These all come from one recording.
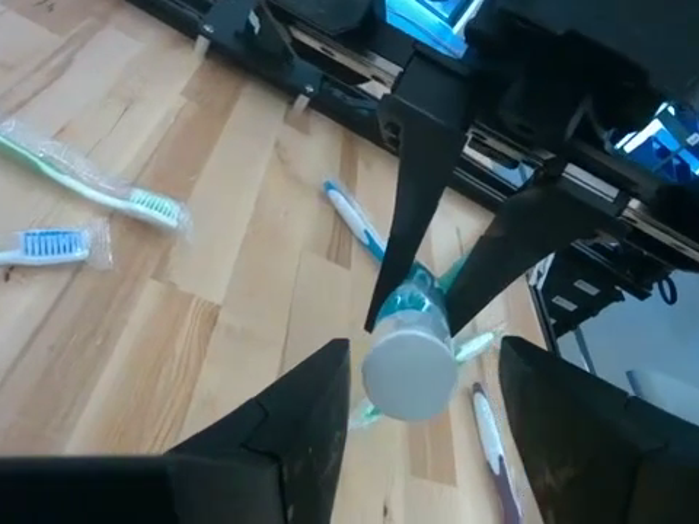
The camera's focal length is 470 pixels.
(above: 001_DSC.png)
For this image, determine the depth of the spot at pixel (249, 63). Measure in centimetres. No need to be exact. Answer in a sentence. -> The distance from the camera to the spot at pixel (249, 63) comes out to 47 cm.
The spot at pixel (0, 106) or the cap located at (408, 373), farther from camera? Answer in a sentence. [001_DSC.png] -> Between the spot at pixel (0, 106) and the cap located at (408, 373), the object deeper in the scene is the spot at pixel (0, 106).
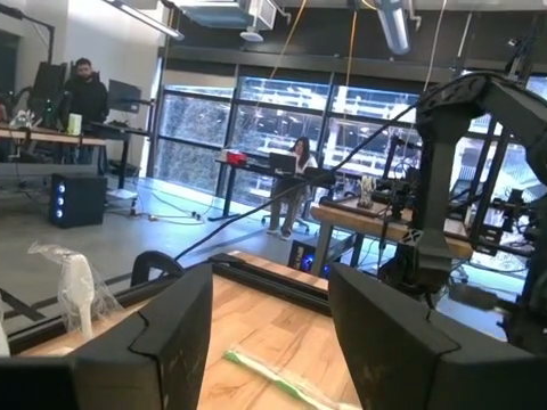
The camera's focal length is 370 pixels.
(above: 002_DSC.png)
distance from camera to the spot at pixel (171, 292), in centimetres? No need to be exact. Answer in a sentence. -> Along the camera's viewing axis, the spot at pixel (171, 292) is 8 cm out.
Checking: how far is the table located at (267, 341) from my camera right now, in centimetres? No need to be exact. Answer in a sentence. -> From where the picture was taken, the table located at (267, 341) is about 54 cm away.
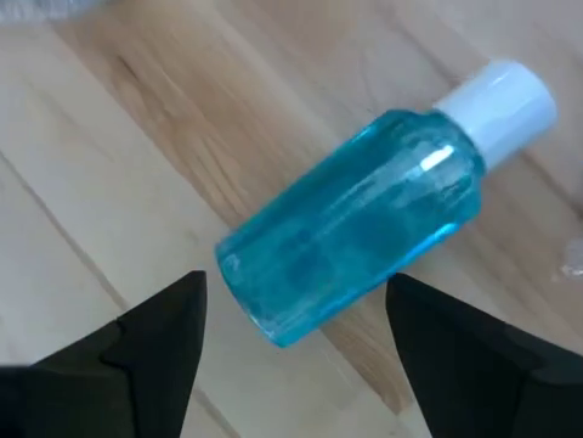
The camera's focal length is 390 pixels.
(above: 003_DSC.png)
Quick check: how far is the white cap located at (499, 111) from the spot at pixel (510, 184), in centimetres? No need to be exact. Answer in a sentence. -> The straight-line distance between the white cap located at (499, 111) and the spot at pixel (510, 184) is 2 cm.
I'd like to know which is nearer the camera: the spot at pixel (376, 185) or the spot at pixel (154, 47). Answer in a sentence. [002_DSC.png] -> Between the spot at pixel (376, 185) and the spot at pixel (154, 47), the lens is nearest to the spot at pixel (376, 185).
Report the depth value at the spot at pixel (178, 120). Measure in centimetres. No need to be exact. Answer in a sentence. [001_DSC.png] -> The image puts the spot at pixel (178, 120) at a depth of 39 cm.
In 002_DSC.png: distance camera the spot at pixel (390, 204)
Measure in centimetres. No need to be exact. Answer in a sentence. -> From the look of it, the spot at pixel (390, 204) is 193 cm from the camera.
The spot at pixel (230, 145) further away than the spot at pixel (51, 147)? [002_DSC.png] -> yes
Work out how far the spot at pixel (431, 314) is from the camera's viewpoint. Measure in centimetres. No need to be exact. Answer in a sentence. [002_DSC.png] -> From the look of it, the spot at pixel (431, 314) is 8 cm from the camera.
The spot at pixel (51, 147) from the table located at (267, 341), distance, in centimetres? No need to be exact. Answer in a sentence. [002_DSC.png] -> The segment joining the spot at pixel (51, 147) and the table located at (267, 341) has a length of 360 cm.
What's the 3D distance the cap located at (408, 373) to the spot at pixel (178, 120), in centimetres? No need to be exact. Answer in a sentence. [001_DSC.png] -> Measured in 3D, the distance from the cap located at (408, 373) to the spot at pixel (178, 120) is 34 cm.
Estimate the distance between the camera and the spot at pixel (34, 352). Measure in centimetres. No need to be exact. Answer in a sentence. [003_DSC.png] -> Measured from the camera, the spot at pixel (34, 352) is 13 cm away.
